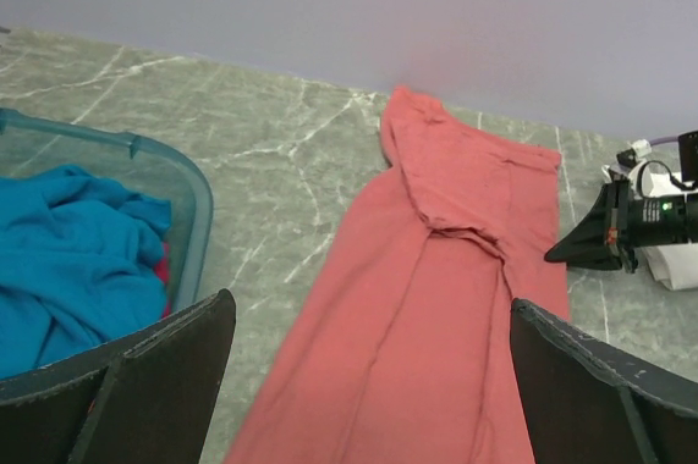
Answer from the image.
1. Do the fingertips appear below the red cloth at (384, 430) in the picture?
no
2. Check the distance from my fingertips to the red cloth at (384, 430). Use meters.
~0.298 metres
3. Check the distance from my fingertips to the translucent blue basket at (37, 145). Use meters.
~0.390 metres
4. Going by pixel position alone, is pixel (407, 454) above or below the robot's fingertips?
below
